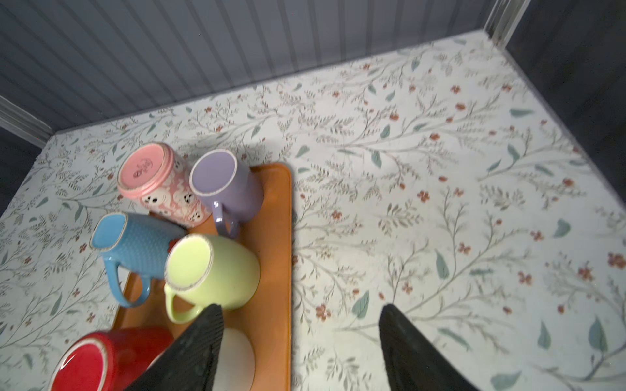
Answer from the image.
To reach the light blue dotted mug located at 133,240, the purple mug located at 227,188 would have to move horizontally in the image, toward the left.
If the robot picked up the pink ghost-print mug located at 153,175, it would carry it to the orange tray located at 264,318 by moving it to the right in the frame.
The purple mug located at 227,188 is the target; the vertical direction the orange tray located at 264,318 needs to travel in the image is up.
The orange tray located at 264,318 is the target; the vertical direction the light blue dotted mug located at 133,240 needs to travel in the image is down.
